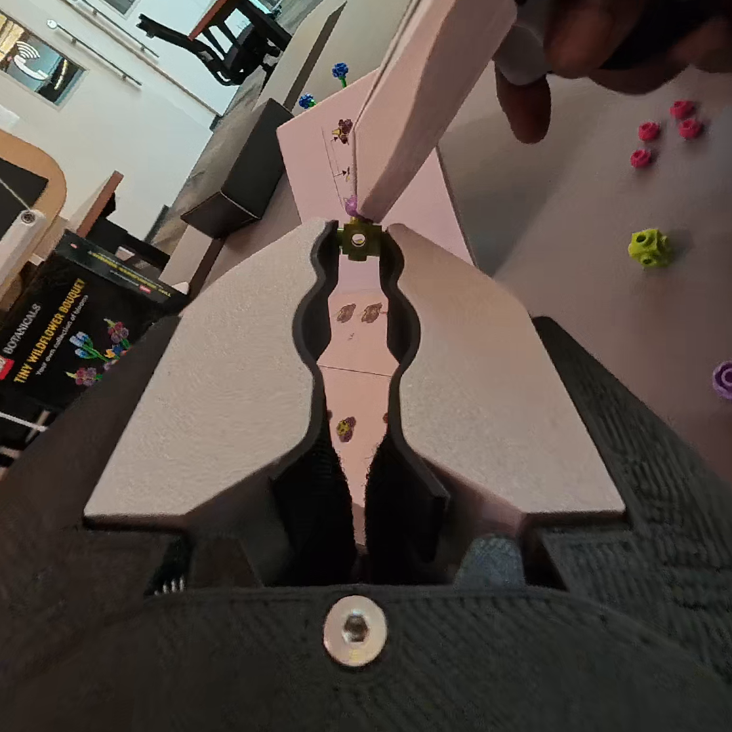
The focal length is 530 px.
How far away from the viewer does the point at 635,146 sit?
7.58 inches

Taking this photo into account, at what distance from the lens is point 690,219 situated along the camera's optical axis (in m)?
0.17

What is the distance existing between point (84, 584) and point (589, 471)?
61 millimetres

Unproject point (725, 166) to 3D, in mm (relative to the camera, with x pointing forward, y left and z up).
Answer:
(164, -118, 67)

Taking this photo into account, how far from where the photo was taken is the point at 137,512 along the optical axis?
2.68 inches

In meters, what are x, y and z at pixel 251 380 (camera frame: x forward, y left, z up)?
(0.083, 0.017, -0.001)

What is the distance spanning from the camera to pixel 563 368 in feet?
0.28

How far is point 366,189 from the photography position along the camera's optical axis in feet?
0.39

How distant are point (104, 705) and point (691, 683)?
50mm

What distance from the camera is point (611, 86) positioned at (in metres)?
0.14

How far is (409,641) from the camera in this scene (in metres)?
0.06

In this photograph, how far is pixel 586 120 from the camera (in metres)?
0.22

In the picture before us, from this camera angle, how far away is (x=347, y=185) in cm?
25.4

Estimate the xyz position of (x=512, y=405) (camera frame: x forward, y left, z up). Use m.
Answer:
(0.080, -0.022, -0.004)
